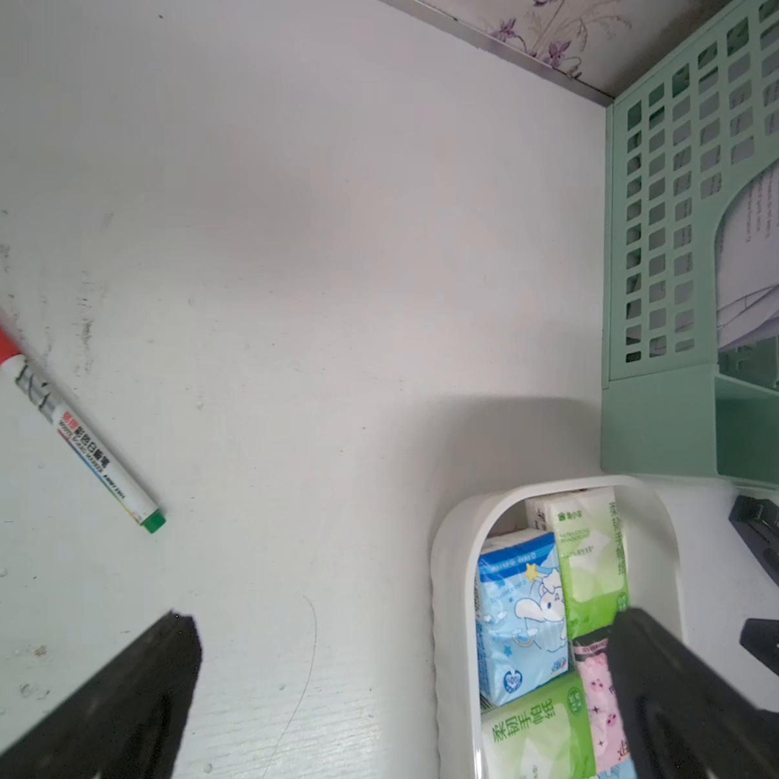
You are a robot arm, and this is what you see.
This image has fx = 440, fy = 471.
Work out how far the gripper fingertips are from the red-capped marker at x=44, y=399. Use cm. Just the number.
21.0
